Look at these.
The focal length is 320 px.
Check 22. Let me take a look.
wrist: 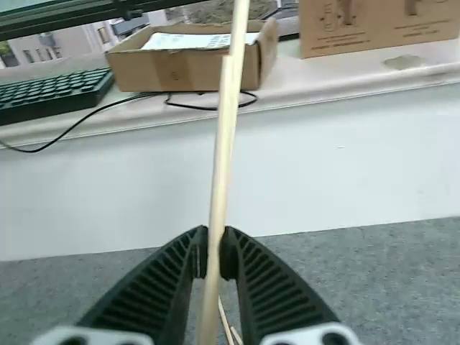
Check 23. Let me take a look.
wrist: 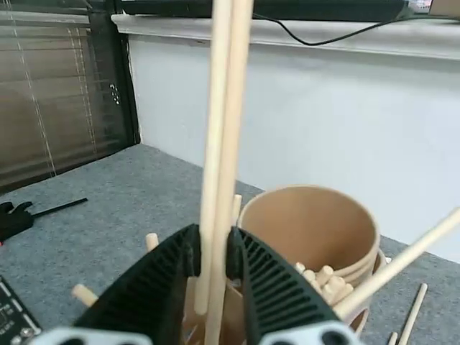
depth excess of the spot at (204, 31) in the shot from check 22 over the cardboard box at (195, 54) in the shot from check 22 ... 7 centimeters.
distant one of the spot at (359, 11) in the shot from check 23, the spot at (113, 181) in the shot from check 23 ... The spot at (113, 181) in the shot from check 23.
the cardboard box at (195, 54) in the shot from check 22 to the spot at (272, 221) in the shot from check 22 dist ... 29 centimeters.
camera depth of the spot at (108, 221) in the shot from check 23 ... 47 centimeters.
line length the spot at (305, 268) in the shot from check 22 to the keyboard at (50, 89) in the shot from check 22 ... 42 centimeters.
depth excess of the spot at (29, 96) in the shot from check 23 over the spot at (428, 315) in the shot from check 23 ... 23 centimeters.
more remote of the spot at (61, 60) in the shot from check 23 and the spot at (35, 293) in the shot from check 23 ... The spot at (61, 60) in the shot from check 23.
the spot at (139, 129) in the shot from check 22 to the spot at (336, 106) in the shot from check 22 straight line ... 25 centimeters.
